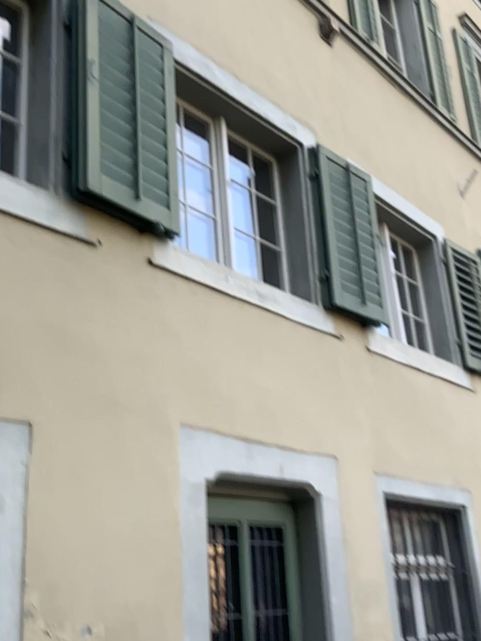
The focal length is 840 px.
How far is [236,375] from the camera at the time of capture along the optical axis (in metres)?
4.63

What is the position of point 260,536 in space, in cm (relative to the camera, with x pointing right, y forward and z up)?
(11, 471, -120)

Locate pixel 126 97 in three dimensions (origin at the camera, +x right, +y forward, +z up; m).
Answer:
(-0.59, 4.39, 1.16)

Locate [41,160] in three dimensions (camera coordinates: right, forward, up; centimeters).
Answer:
(-95, 406, 76)

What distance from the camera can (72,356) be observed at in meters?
3.73

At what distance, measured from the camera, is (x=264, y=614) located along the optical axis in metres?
4.58

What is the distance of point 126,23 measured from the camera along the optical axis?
4.54m

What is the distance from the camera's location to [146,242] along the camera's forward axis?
14.1ft

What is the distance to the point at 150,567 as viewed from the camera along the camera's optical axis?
3.75 meters

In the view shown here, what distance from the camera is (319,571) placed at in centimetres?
483

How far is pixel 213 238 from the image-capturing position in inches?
190

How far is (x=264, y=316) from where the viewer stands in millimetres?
4974

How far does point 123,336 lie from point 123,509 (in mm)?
798
